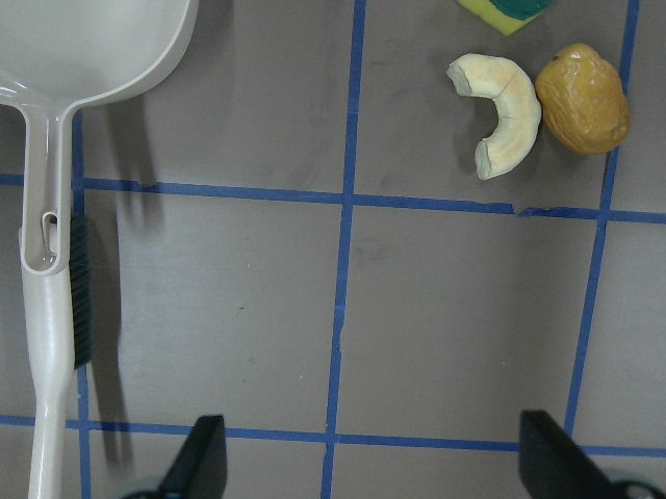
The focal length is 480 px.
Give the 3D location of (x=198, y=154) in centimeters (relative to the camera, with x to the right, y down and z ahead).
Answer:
(-12.2, -8.7, 43.3)

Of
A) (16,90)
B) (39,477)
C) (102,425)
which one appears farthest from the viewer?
(102,425)

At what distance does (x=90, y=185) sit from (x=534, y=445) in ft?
1.392

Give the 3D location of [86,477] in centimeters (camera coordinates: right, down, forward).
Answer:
(-24.6, 22.6, 47.8)

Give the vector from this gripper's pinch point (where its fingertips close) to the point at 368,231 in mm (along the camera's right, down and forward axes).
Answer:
(20, -76, 284)

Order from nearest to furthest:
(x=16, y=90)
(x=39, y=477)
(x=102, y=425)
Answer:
(x=39, y=477) < (x=16, y=90) < (x=102, y=425)

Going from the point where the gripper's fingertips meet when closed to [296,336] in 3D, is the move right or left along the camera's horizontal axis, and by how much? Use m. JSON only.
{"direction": "left", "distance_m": 0.049}

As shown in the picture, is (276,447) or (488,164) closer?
(488,164)

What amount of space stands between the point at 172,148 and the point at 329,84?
151 mm

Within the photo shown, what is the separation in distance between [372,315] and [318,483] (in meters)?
0.181

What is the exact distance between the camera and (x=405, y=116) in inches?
16.93

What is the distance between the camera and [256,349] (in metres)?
0.461

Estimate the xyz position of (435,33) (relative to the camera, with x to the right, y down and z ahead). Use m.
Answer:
(0.088, -0.189, 0.420)

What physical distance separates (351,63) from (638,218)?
0.982 ft

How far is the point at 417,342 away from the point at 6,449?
1.368ft

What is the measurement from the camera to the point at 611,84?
0.382m

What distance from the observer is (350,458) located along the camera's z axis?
479mm

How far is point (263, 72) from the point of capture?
0.422m

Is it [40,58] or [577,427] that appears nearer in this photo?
[40,58]

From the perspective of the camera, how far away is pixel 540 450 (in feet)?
0.429

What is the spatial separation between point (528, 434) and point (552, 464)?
0.053ft

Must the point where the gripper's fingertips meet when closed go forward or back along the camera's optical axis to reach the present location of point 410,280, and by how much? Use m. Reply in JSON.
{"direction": "forward", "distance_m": 0.292}

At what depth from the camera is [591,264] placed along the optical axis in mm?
452

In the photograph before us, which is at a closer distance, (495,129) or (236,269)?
(495,129)

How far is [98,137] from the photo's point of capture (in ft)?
1.411

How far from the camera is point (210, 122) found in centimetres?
42.9

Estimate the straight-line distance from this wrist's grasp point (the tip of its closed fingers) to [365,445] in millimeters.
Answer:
345
